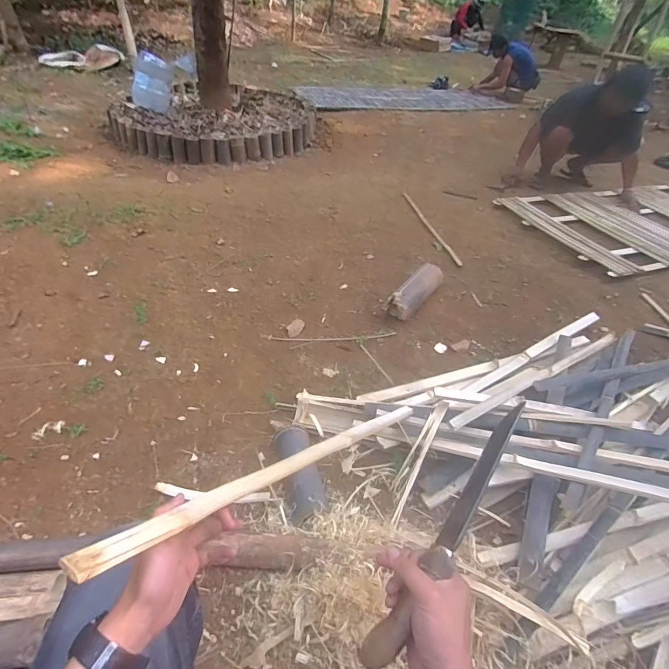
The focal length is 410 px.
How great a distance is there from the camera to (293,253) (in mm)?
1879

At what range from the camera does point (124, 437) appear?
105.9cm

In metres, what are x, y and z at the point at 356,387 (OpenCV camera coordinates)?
(0.070, 0.164, 1.267)

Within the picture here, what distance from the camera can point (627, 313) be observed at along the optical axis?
1.74 meters

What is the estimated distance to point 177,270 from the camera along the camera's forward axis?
5.467 feet

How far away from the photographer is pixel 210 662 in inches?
27.84

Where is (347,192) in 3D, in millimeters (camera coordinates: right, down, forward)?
(81, -866, 2475)

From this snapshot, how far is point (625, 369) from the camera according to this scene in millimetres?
1291

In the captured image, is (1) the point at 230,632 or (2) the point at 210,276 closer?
(1) the point at 230,632

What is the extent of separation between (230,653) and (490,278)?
1.63 meters

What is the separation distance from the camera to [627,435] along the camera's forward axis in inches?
41.30

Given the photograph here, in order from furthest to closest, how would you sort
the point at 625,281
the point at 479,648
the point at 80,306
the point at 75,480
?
the point at 625,281, the point at 80,306, the point at 75,480, the point at 479,648

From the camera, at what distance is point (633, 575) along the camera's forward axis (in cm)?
83.8

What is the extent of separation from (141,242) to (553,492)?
69.38 inches

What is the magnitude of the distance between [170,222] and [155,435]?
4.048 feet

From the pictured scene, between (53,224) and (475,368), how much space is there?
1.92 meters

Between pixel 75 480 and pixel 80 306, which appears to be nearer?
pixel 75 480

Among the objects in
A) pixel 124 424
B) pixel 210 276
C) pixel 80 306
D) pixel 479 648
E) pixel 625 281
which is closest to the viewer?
pixel 479 648

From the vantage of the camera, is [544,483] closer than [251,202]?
Yes

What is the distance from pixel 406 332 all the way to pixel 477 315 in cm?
34.4

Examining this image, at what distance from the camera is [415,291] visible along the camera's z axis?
154.2 centimetres

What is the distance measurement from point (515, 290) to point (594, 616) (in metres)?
1.28

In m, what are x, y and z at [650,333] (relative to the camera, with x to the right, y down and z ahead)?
(1.224, -0.005, 1.572)
